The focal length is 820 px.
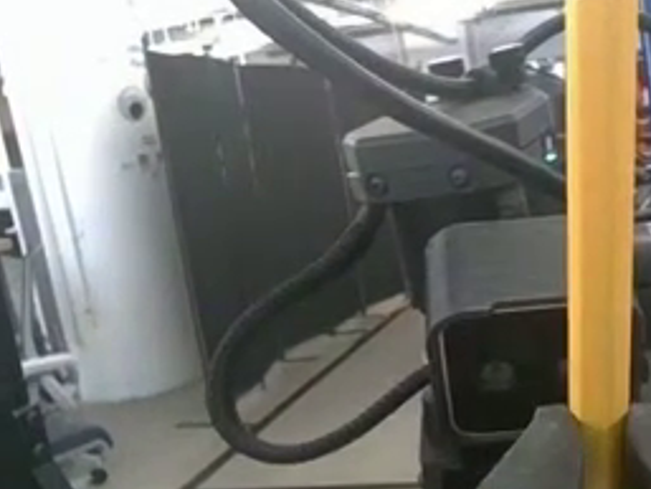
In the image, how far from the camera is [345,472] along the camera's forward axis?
3277mm

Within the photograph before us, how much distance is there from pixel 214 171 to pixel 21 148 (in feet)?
2.860

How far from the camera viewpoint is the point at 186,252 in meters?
4.240

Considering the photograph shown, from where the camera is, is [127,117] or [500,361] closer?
[500,361]

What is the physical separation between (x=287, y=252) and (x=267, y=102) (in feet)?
2.672

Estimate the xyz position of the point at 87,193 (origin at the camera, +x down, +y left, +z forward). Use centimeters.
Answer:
(-23.6, 111.3, 437.7)

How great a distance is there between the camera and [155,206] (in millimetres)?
4409

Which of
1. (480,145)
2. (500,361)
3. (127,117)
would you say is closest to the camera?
(500,361)

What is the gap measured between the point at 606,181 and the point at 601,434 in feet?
0.106

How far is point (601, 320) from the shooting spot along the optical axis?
0.093 m

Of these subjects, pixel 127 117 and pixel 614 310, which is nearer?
pixel 614 310

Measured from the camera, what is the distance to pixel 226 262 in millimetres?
4396

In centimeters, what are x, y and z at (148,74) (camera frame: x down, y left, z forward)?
(-78.5, 79.1, 418.5)

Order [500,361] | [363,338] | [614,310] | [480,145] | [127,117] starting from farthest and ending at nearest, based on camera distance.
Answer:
[363,338] > [127,117] > [480,145] > [500,361] > [614,310]

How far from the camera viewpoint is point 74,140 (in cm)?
436.4

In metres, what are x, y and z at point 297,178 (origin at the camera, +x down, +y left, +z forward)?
(-0.363, 0.131, 4.801)

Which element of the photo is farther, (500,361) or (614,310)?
(500,361)

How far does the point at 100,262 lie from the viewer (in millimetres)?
4401

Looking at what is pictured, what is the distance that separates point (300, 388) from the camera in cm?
455.1

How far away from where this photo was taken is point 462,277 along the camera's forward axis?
0.198 m

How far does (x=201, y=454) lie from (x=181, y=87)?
1.778 metres

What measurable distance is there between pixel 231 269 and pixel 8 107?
1.262 metres

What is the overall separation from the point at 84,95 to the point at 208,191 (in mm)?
725
